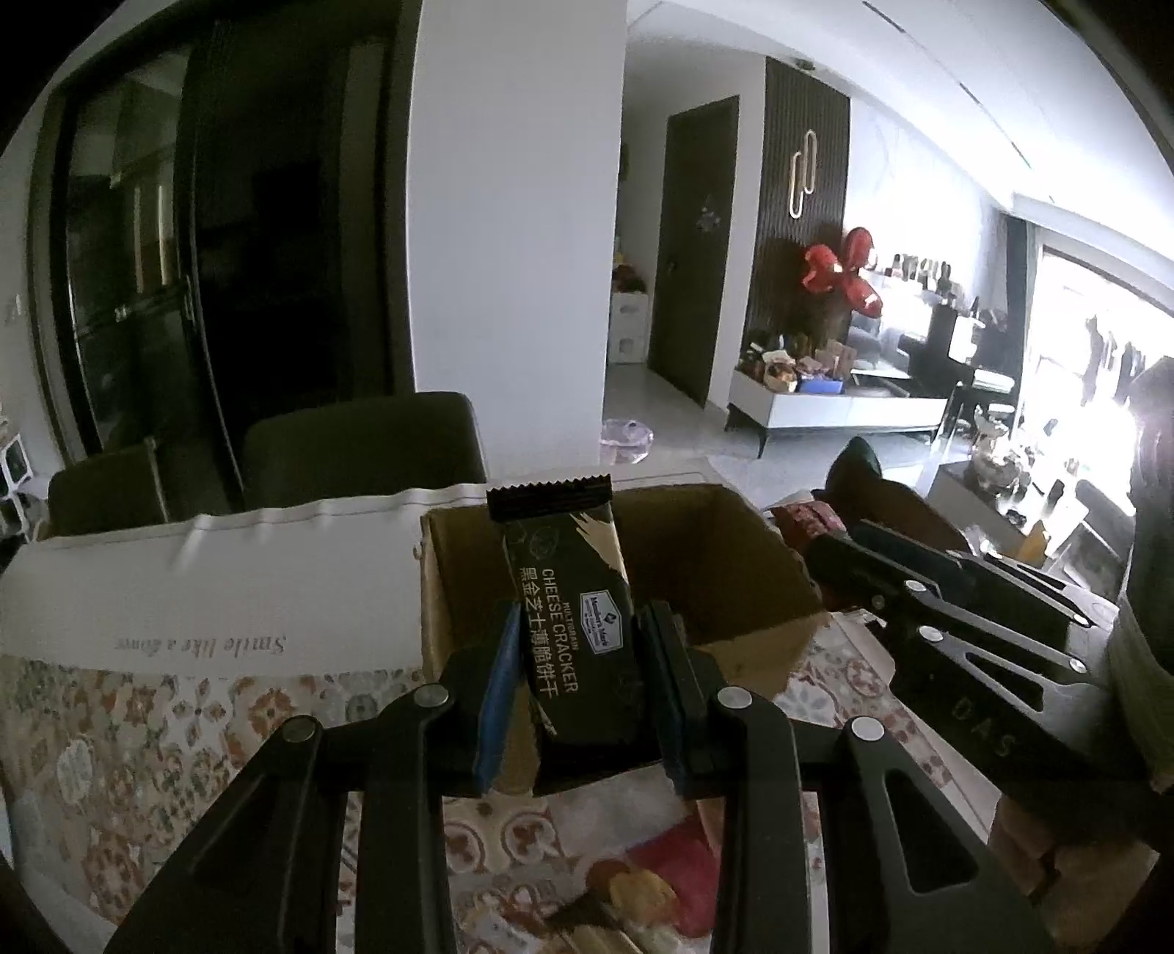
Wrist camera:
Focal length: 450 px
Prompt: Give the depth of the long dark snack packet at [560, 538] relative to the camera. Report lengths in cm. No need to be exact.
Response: The camera is 13 centimeters from the long dark snack packet at [560, 538].

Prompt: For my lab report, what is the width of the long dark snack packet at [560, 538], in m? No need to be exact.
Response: 0.03 meters, roughly.

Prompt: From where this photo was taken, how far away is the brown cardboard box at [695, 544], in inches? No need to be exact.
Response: Around 15 inches.

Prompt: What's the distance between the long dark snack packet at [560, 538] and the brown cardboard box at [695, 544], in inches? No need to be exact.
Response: About 10 inches, straight-line.

